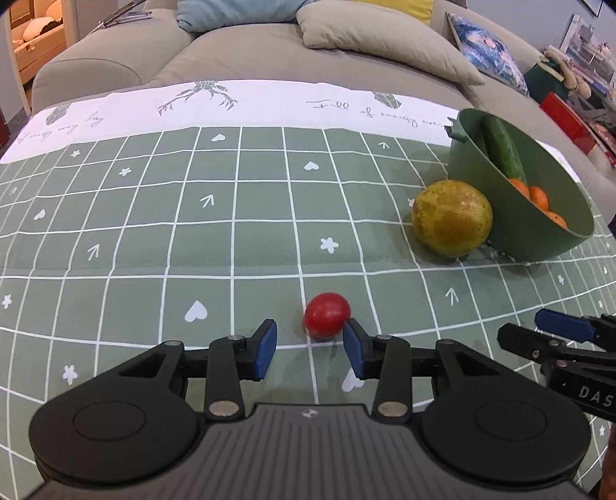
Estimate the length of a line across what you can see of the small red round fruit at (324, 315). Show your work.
Physical span ≈ 3.1 cm
Edge pixels: (311, 335), (340, 295)
Span in the image = √((340 - 311)² + (335 - 295)²) = 49 px
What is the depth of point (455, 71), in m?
0.519
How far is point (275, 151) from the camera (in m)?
0.283
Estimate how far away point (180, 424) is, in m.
0.051
